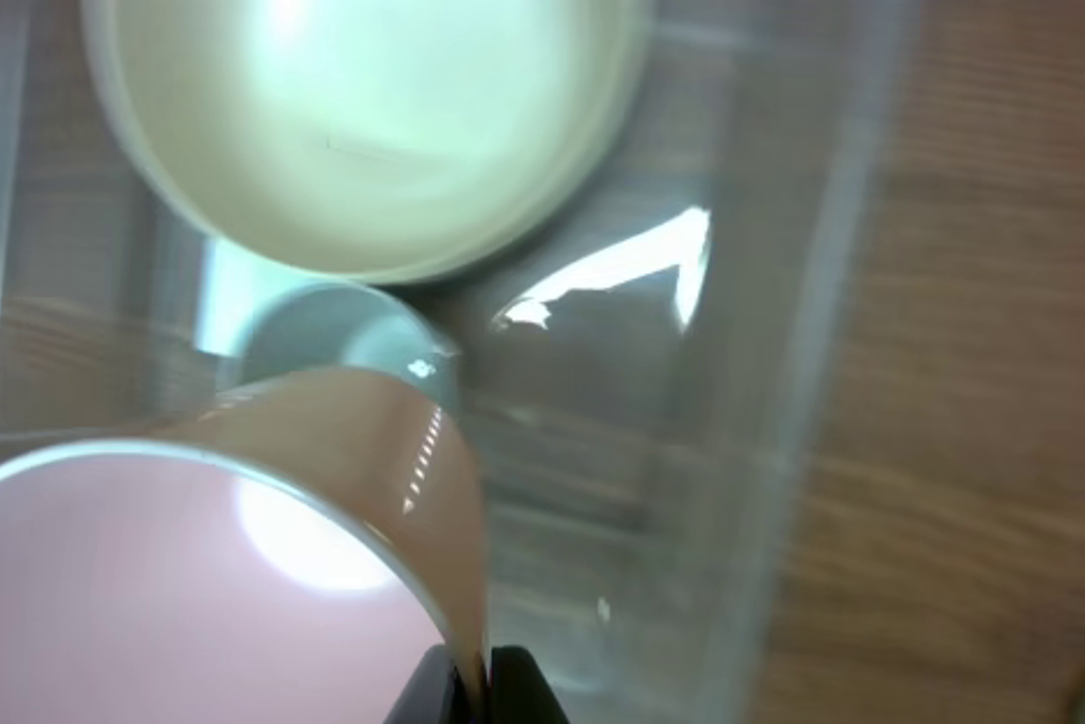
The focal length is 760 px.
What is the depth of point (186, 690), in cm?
13.3
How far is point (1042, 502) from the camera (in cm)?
29.7
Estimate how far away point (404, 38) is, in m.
0.28
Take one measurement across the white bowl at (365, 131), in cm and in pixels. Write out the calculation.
Physical size ≈ 15.3 cm
Edge pixels: (121, 142), (610, 142)
Apparent size = 610 - 121 = 489 px
